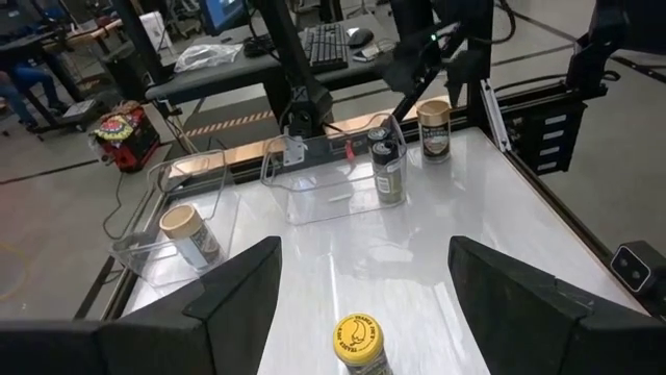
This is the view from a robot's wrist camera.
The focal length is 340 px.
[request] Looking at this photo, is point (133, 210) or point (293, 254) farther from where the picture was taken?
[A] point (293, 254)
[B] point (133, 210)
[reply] B
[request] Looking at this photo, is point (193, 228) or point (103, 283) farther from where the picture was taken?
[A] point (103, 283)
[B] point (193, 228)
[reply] A
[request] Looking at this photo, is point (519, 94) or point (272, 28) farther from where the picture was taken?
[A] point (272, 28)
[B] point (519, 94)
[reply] B
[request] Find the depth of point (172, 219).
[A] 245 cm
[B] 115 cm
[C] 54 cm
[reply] C
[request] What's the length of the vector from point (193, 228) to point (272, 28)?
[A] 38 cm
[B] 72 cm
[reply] A
